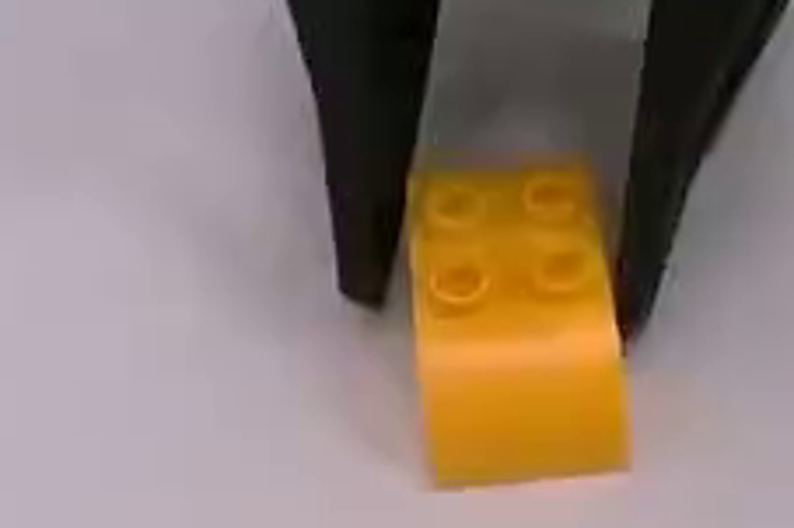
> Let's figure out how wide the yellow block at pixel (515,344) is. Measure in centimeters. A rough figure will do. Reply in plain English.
It's about 3 cm across.
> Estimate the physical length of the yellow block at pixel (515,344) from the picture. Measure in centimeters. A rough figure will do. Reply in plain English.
Best guess, 5 cm.
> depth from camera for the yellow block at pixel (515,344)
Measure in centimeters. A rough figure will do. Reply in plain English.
21 cm.
